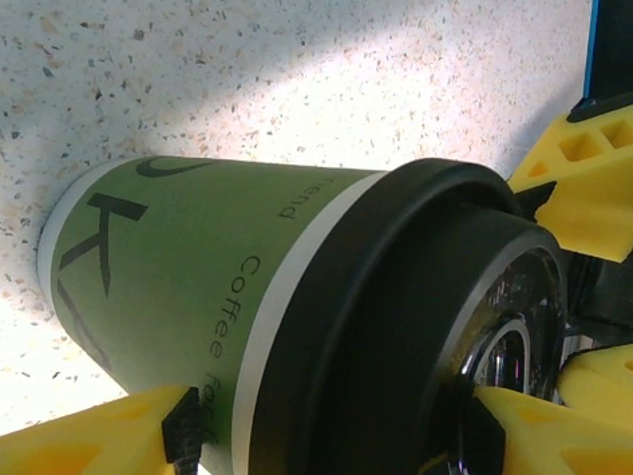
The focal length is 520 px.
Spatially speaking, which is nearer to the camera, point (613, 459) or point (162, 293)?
point (613, 459)

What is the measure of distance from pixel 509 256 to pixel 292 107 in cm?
15.1

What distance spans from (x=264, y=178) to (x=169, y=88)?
0.076 metres

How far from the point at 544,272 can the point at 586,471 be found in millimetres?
42

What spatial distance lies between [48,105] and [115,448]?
0.109m

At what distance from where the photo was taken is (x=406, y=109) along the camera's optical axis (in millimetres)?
291

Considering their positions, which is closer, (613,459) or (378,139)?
(613,459)

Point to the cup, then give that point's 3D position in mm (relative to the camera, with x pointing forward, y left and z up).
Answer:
(188, 288), at (100, 25, -10)

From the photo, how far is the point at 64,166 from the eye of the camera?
0.150 m

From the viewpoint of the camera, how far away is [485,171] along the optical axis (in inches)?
3.89

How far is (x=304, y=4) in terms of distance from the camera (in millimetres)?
210

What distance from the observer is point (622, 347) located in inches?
4.55

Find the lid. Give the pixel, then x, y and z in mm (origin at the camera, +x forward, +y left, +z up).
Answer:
(402,343), at (77, -13, -16)

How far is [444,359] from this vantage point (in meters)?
0.075

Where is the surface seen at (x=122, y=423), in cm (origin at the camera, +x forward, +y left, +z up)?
(7.6, 2.8, -2.7)

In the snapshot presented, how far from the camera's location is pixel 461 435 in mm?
90

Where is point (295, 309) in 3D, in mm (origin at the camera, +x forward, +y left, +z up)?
(81, 3, -11)

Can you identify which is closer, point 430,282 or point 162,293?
point 430,282

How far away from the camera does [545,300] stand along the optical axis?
0.355 ft
